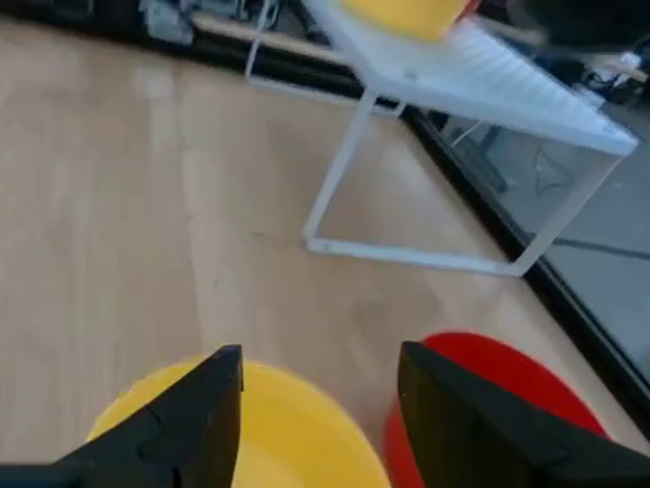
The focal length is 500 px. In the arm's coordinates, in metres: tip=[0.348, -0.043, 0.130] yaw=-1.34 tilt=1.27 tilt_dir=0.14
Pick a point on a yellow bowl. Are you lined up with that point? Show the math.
Yellow bowl: at (266, 461)
Where the gripper would land if it went straight down: below the image
Offset right in the image ≈ 0.024 m
Offset up in the image ≈ 0.054 m
Image right, in the arm's axes = (cos(yaw), sin(yaw)) = (cos(-1.34), sin(-1.34)) = (0.229, -0.973)
Image up, in the arm's axes = (-sin(yaw), cos(yaw)) = (0.973, 0.229)
Move = offset right * image right + offset up * image up = 0.024 * (0.229, -0.973) + 0.054 * (0.973, 0.229) = (0.058, -0.011) m
Goal = tip + move = (0.348, -0.043) + (0.058, -0.011) = (0.406, -0.054) m
Distance to move = sqrt(0.058^2 + (-0.011)^2) = 0.059 m
Lined up (within 0.02 m)? 0.059 >= 0.02, so no
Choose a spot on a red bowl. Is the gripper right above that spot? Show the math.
Red bowl: at (514, 372)
Where the gripper would land if it went straight down: below the image
Offset right in the image ≈ 0.164 m
Offset up in the image ≈ 0.115 m
Image right, in the arm's axes = (cos(yaw), sin(yaw)) = (cos(-1.34), sin(-1.34)) = (0.229, -0.973)
Image up, in the arm's axes = (-sin(yaw), cos(yaw)) = (0.973, 0.229)
Move = offset right * image right + offset up * image up = 0.164 * (0.229, -0.973) + 0.115 * (0.973, 0.229) = (0.149, -0.133) m
Goal = tip + move = (0.348, -0.043) + (0.149, -0.133) = (0.497, -0.176) m
Distance to move = sqrt(0.149^2 + (-0.133)^2) = 0.200 m
Lined up (within 0.02 m)? 0.200 >= 0.02, so no
